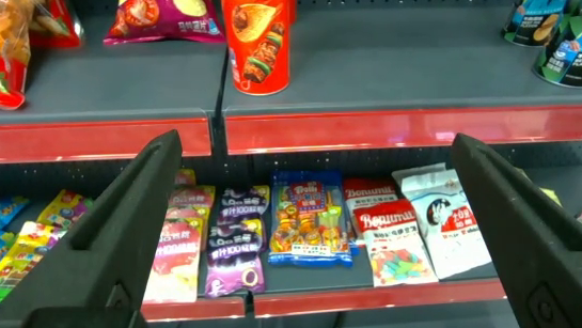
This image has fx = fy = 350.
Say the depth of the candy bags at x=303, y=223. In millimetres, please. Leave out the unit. 703
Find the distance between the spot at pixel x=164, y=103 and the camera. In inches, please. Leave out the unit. 14.4
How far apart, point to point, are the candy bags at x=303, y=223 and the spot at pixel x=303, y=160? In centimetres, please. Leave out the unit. 16.7
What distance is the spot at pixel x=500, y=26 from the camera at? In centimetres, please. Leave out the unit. 53.2
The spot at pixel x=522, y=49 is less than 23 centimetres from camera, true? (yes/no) no
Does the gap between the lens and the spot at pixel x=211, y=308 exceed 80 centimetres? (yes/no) no
